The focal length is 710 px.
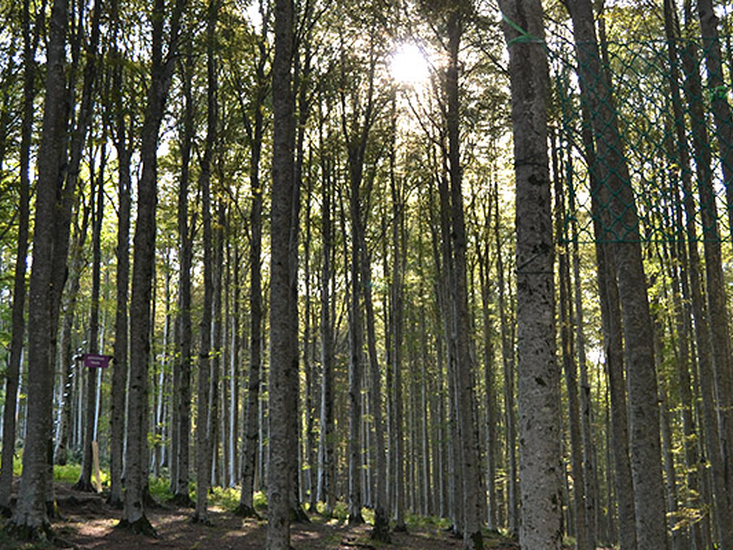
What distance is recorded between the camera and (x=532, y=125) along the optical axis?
5.28m

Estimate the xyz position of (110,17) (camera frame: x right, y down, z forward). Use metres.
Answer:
(-4.05, -4.10, 11.38)

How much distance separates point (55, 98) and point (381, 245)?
14231mm

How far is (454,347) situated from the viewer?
15.7 m

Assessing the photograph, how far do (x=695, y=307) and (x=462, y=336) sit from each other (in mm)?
3969

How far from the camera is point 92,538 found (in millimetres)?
9508

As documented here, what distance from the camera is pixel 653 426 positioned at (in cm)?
646

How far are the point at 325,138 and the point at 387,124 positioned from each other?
176 centimetres

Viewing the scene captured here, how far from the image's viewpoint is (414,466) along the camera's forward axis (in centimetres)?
3443

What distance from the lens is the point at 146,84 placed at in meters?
13.0

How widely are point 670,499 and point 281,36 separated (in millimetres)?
13747

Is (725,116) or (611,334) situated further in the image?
(611,334)

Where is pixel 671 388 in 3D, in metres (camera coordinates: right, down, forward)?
(5.36, 1.99, 12.16)

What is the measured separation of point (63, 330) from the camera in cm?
1606

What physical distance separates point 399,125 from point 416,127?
1.41 ft

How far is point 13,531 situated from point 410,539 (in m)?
8.74

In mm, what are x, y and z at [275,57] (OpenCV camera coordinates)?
(-1036, -2508, 8158)

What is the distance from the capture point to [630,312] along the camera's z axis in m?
6.54

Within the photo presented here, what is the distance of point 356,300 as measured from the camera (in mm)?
15083

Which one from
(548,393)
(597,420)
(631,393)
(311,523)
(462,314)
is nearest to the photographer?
(548,393)

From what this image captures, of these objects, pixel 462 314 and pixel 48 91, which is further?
pixel 462 314

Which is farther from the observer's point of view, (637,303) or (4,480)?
(4,480)

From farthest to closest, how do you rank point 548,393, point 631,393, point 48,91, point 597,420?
point 597,420 → point 48,91 → point 631,393 → point 548,393
